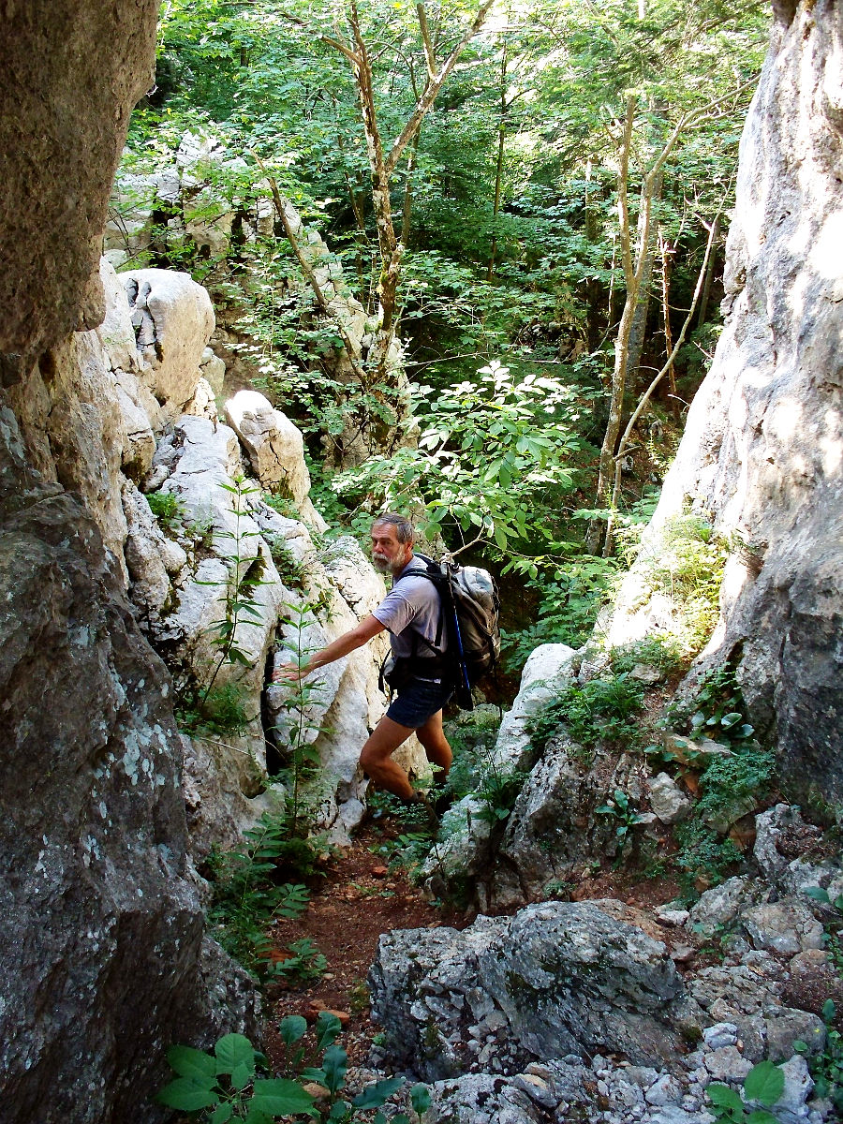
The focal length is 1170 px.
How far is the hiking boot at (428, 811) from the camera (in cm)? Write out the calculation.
Opposite edges: (415, 791), (437, 828)
Real span ≈ 18.4 cm
Span in pixels = √((437 - 415)² + (828 - 791)²) = 43 px
Depth = focal length × real span / span in pixels = 1170 × 18.4 / 43 = 500.7 cm
